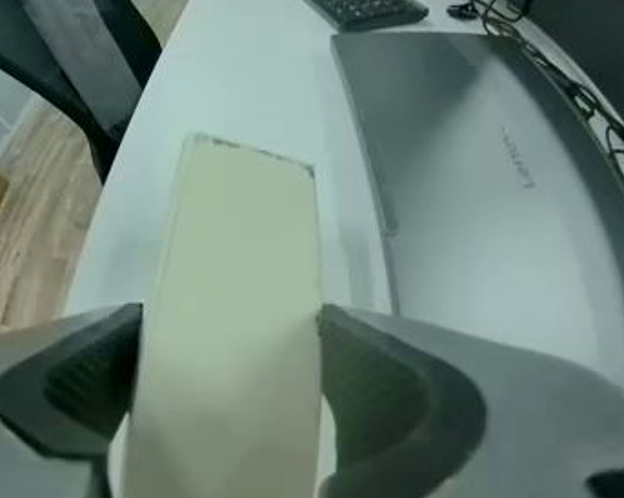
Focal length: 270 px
**Question:** What's the distance from my viewpoint to the spot at pixel column 139, row 264 in centimetres?
**Answer:** 17.4 cm

**Question:** Could you estimate how far the spot at pixel column 359, row 26 is from the camera in centimetres?
**Answer:** 28.3 cm

**Question:** How far does the spot at pixel column 275, row 48 lie from the point of view of this shot in centimetres?
**Answer:** 27.0 cm

**Question:** Which is further into the scene, the spot at pixel column 33, row 128 or the spot at pixel column 8, row 231?
**Answer:** The spot at pixel column 33, row 128

**Question:** Which lies at the greater depth: the spot at pixel column 71, row 393 or the spot at pixel column 4, row 262?
**Answer:** The spot at pixel column 4, row 262

